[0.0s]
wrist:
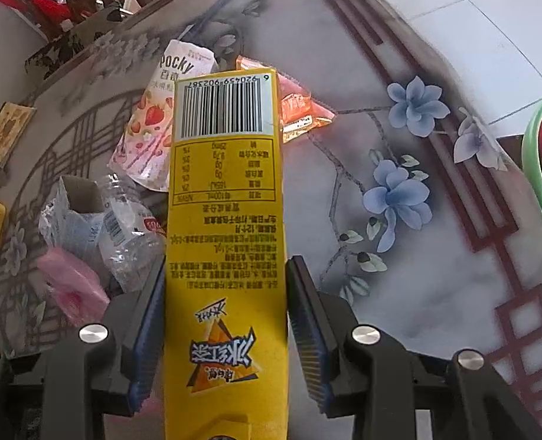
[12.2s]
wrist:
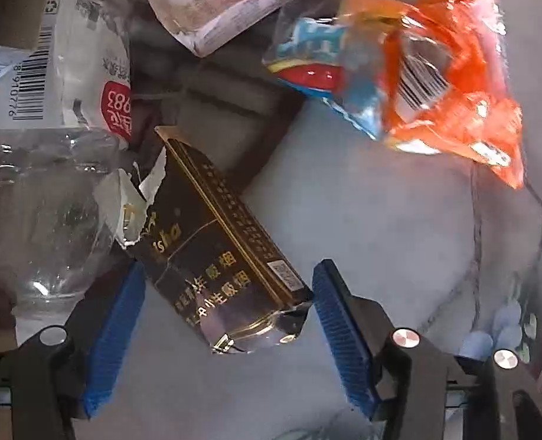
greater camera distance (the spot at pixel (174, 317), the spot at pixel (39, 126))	spot at pixel (174, 317)
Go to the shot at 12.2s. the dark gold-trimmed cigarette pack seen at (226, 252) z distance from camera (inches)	4.4
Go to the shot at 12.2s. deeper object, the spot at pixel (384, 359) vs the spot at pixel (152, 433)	spot at pixel (152, 433)
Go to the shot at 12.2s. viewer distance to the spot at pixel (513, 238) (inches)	6.4
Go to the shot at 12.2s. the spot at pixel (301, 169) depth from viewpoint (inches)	6.1
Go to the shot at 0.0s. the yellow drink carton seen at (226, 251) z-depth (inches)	4.1
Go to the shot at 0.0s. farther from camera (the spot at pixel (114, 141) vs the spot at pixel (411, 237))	spot at pixel (114, 141)
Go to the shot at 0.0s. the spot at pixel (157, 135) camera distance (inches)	13.9
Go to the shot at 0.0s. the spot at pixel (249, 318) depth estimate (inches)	4.0
